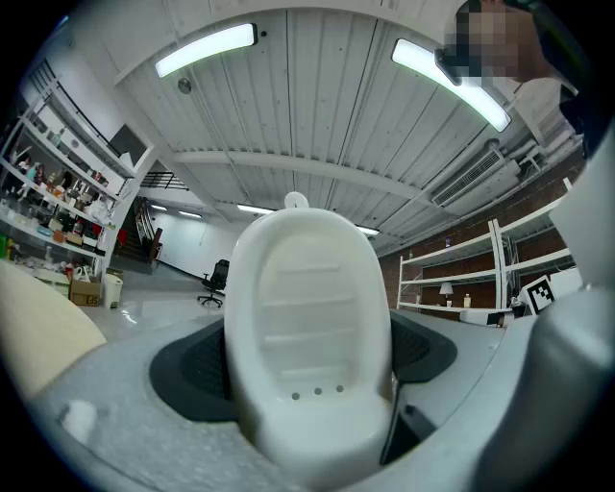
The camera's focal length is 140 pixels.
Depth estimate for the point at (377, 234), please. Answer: The z-distance from the camera to the point at (377, 234) is 153.3 inches.
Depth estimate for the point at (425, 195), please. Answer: The z-distance from the camera to the point at (425, 195) is 76.0 inches.
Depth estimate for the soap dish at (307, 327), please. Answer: The z-distance from the camera to the soap dish at (307, 327) is 2.8 inches.
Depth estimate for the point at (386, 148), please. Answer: The z-distance from the camera to the point at (386, 148) is 59.8 inches.
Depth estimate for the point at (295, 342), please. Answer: The z-distance from the camera to the point at (295, 342) is 2.7 inches.
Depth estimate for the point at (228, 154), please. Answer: The z-distance from the camera to the point at (228, 154) is 77.4 inches.
